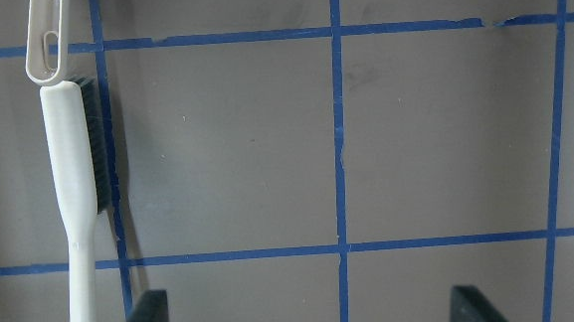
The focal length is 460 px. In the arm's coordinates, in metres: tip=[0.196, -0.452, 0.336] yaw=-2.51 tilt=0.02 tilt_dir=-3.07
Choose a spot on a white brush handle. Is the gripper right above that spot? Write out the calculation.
White brush handle: at (62, 100)
Going straight down, the gripper lands at: (279, 152)
Error right in the image ≈ -0.200 m
Error up in the image ≈ 0.062 m
Image right, in the arm's axes = (cos(yaw), sin(yaw)) = (cos(-2.51), sin(-2.51)) = (-0.807, -0.590)
Image up, in the arm's axes = (-sin(yaw), cos(yaw)) = (0.590, -0.807)
Move = error right × image right + error up × image up = -0.200 × (-0.807, -0.590) + 0.062 × (0.590, -0.807) = (0.198, 0.068) m
New position = tip + move = (0.196, -0.452) + (0.198, 0.068) = (0.394, -0.384) m
Distance to move = √(0.198² + 0.068²) = 0.209 m
Lined up (within 0.02 m)? 0.209 ≥ 0.02, so no
